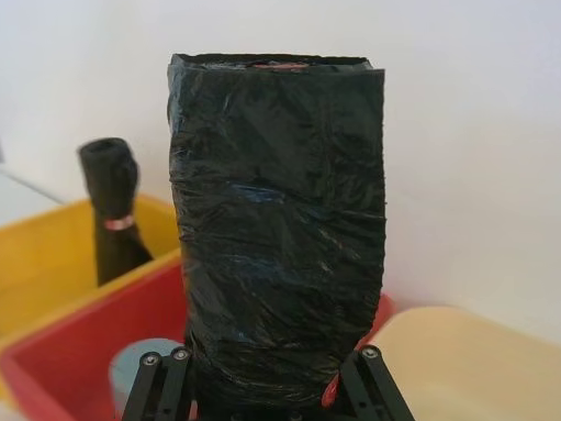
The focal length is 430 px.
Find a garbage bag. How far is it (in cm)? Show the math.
Pixel: (278, 175)
Edges: (180, 232), (384, 230)
Apparent size = √((384 − 180)² + (232 − 230)²) = 204 px
Real size ≈ 4.3 cm
Distance from the camera = focal length × real size ÷ apparent size = 430 × 4.3 ÷ 204 = 9.1 cm
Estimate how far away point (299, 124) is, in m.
0.08
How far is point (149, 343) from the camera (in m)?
0.27
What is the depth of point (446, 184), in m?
0.30
